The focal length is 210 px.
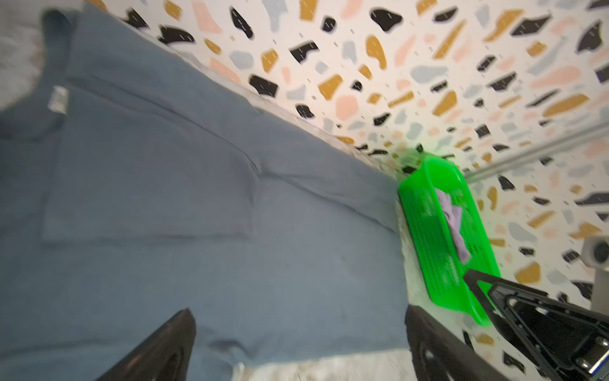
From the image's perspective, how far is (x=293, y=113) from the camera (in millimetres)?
467

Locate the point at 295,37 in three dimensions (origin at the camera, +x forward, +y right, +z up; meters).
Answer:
(0.334, -0.008, 0.235)

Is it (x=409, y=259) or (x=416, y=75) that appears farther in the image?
(x=409, y=259)

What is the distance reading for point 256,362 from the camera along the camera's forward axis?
0.255 meters

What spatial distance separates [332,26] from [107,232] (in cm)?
38.3

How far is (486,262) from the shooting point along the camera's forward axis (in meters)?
0.568

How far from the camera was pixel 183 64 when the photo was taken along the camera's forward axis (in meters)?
0.326

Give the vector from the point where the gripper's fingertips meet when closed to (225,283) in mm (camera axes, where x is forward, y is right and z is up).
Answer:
(170, -93, -47)

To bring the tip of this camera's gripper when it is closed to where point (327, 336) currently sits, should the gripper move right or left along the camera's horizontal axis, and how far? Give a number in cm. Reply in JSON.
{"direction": "right", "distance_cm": 4.1}

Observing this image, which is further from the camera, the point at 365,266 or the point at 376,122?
the point at 376,122

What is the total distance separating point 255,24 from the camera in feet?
1.044

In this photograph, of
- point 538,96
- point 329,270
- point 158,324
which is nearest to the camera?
point 158,324

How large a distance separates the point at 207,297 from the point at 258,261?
7.3 cm

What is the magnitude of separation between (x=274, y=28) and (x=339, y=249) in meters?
0.353

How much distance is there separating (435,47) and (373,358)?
19.35 inches

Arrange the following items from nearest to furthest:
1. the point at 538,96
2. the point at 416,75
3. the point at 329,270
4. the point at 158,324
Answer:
the point at 158,324 < the point at 329,270 < the point at 416,75 < the point at 538,96

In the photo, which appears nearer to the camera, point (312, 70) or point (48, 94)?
point (48, 94)

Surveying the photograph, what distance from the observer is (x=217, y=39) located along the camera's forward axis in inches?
13.23

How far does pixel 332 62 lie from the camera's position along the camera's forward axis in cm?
37.1

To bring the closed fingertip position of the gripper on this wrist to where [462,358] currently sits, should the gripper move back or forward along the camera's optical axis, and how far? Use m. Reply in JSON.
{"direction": "back", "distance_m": 0.031}

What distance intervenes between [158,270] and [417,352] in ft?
0.819

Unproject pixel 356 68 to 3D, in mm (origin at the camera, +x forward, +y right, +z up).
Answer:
(380, 99, 215)

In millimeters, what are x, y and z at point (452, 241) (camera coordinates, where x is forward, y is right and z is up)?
(448, 319, -85)

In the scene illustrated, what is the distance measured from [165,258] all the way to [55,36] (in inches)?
10.63

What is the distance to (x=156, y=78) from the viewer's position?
0.296 metres

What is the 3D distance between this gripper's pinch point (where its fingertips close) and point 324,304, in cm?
26.7

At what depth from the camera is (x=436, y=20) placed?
31.5cm
